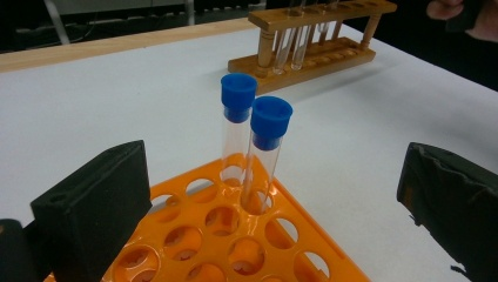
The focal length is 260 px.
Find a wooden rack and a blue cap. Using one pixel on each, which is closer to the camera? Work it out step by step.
Wooden rack: at (336, 54), depth ≈ 39.2 cm
Blue cap: at (239, 84), depth ≈ 11.5 cm
Comparison: 11.5 < 39.2
Closer: blue cap
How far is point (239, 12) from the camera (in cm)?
237.5
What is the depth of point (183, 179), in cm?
15.1
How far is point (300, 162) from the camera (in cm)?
23.9
